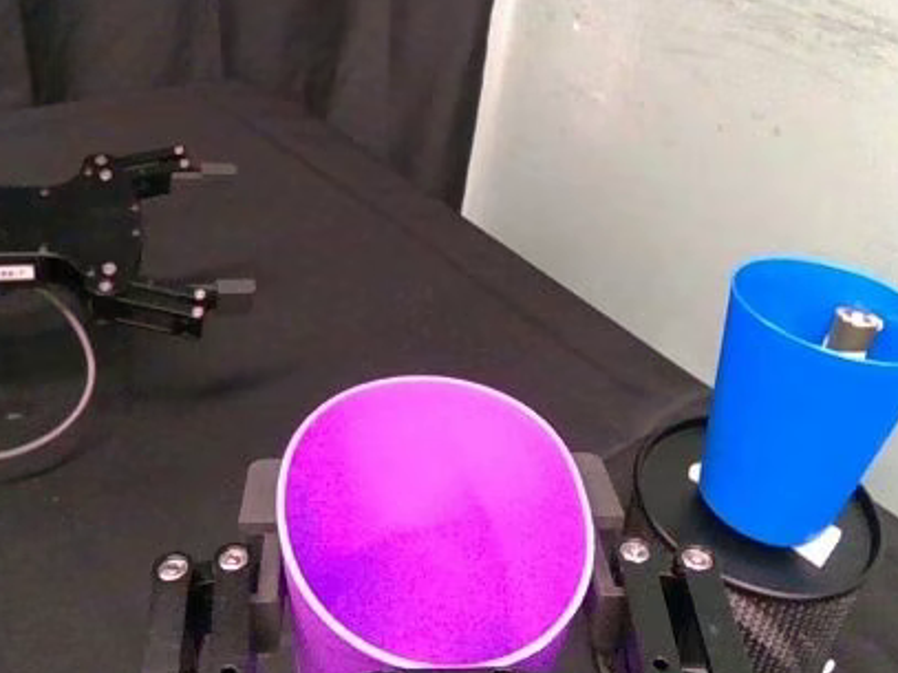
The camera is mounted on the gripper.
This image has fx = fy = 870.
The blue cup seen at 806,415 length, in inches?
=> roughly 3.8 inches
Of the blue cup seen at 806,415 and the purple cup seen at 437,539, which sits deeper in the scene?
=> the blue cup
